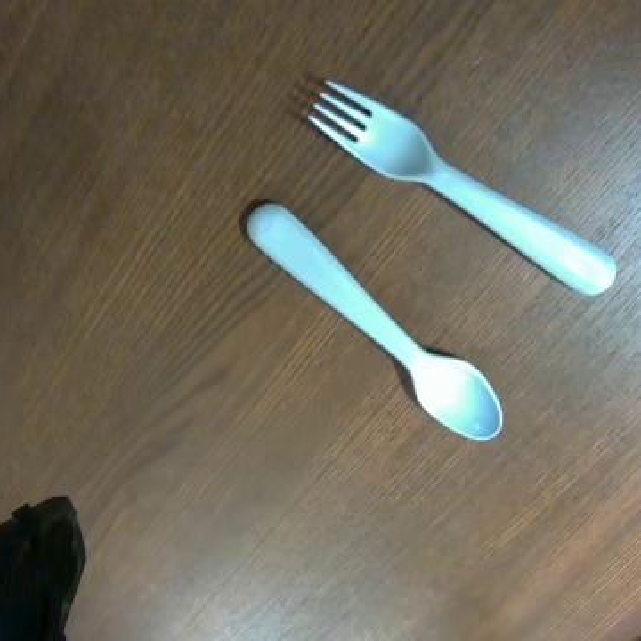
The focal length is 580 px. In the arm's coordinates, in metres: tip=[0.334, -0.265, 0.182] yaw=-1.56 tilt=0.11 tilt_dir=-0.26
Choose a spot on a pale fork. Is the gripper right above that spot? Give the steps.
Pale fork: pixel (383, 139)
Spot straight below the gripper: (351, 263)
Error right in the picture ≈ 0.015 m
Error up in the picture ≈ 0.056 m
Picture right, in the arm's axes = (cos(yaw), sin(yaw)) = (cos(-1.56), sin(-1.56)) = (0.011, -1.000)
Picture up, in the arm's axes = (-sin(yaw), cos(yaw)) = (1.000, 0.011)
Move = error right × picture right + error up × picture up = 0.015 × (0.011, -1.000) + 0.056 × (1.000, 0.011) = (0.056, -0.014) m
New position = tip + move = (0.334, -0.265) + (0.056, -0.014) = (0.390, -0.279) m
Length of the move = √(0.056² + (-0.014)²) = 0.058 m
Lined up (within 0.02 m)? 0.058 ≥ 0.02, so no
